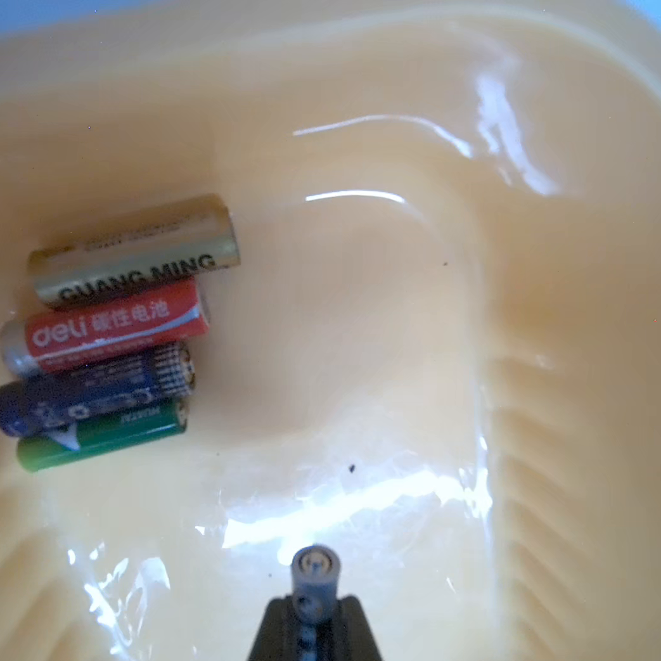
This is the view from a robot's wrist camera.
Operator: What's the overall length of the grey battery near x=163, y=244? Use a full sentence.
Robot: The longest measurement of the grey battery near x=163, y=244 is around 0.048 meters.
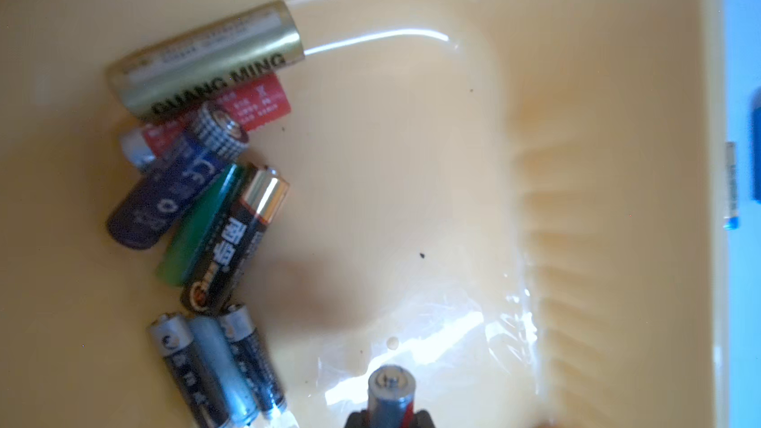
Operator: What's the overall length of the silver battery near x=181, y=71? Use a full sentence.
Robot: The longest measurement of the silver battery near x=181, y=71 is around 0.049 meters.
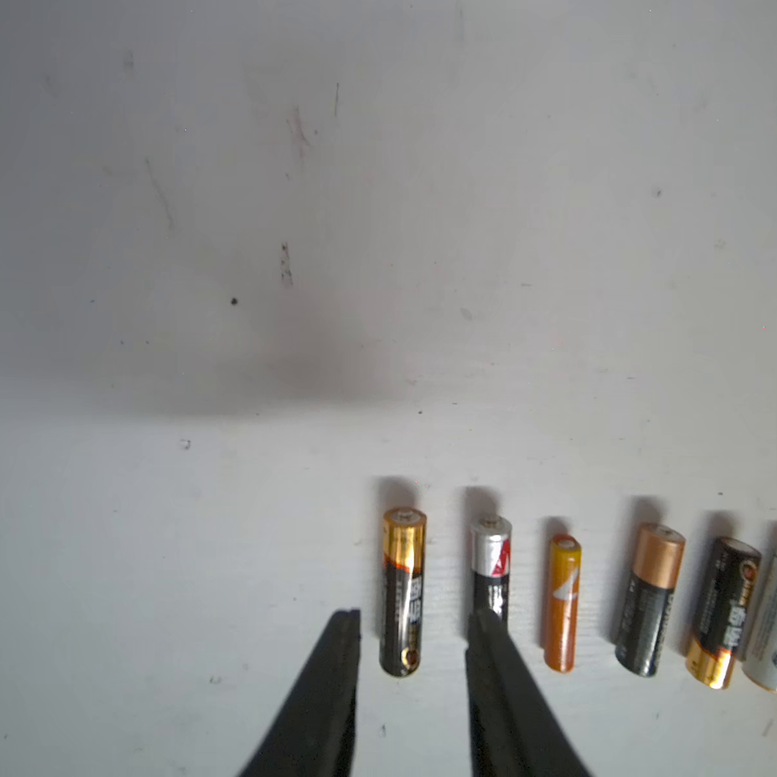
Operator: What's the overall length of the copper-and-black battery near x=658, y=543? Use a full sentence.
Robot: The longest measurement of the copper-and-black battery near x=658, y=543 is around 0.050 meters.
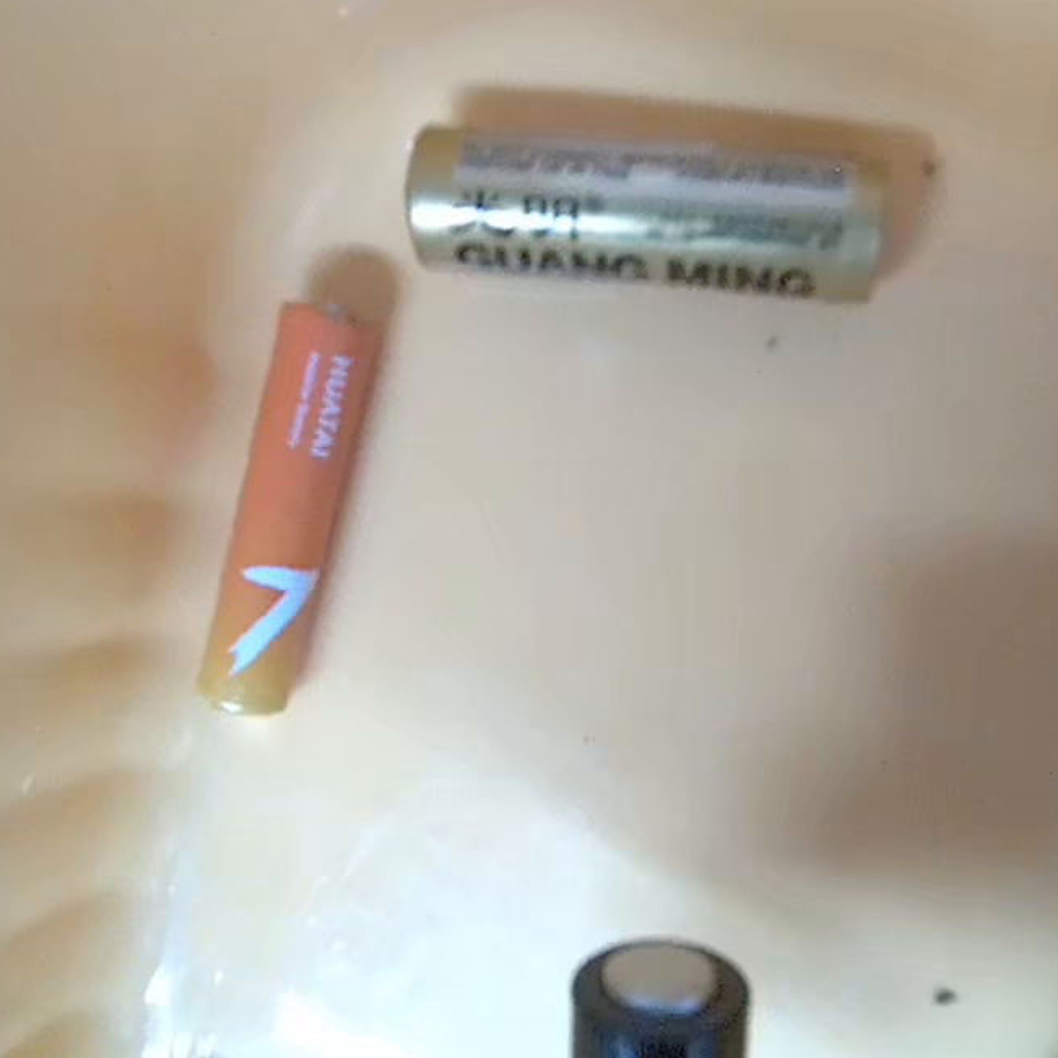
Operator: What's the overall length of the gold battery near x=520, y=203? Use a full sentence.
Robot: The longest measurement of the gold battery near x=520, y=203 is around 0.047 meters.
